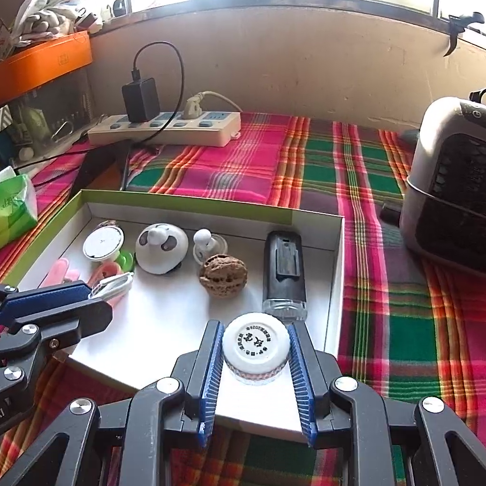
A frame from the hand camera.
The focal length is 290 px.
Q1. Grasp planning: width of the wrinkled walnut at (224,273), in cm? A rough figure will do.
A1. 3 centimeters

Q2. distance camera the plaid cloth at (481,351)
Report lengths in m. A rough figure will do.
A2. 0.15 meters

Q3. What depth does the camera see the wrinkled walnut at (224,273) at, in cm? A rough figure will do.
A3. 18 centimeters

